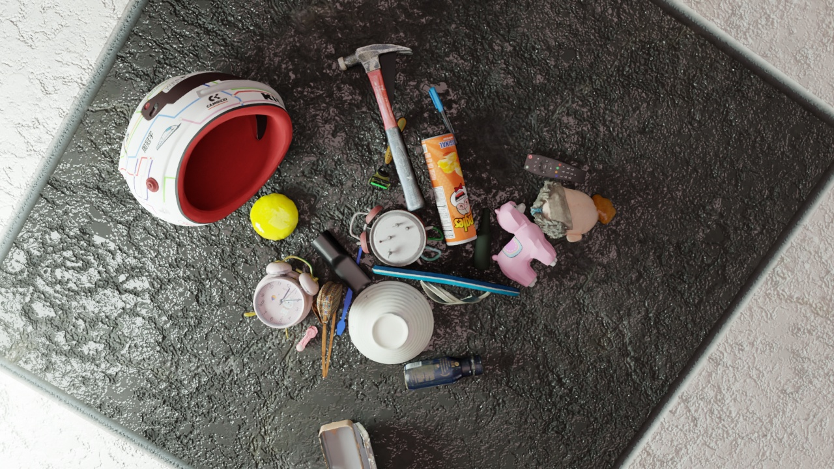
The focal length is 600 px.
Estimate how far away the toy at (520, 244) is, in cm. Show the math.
Opposite edges: (502, 205), (553, 266)
Actual size parallel to the image plane ≈ 15.8 cm
Size in the image = sqrt((553 - 502)^2 + (266 - 205)^2) = 80 px
Depth = focal length * actual size / size in the image = 600 * 15.8 / 80 = 118.5 cm
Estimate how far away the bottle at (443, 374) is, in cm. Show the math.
Opposite edges: (404, 377), (482, 364)
Actual size parallel to the image plane ≈ 16.2 cm
Size in the image = sqrt((482 - 404)^2 + (377 - 364)^2) = 79 px
Depth = focal length * actual size / size in the image = 600 * 16.2 / 79 = 123.0 cm
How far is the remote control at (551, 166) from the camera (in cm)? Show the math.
Opposite edges: (524, 161), (585, 177)
Actual size parallel to the image plane ≈ 12.5 cm
Size in the image = sqrt((585 - 524)^2 + (177 - 161)^2) = 63 px
Depth = focal length * actual size / size in the image = 600 * 12.5 / 63 = 119.0 cm
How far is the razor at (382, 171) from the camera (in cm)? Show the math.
Opposite edges: (405, 118), (373, 186)
Actual size parallel to the image plane ≈ 14.9 cm
Size in the image = sqrt((405 - 373)^2 + (186 - 118)^2) = 75 px
Depth = focal length * actual size / size in the image = 600 * 14.9 / 75 = 119.2 cm
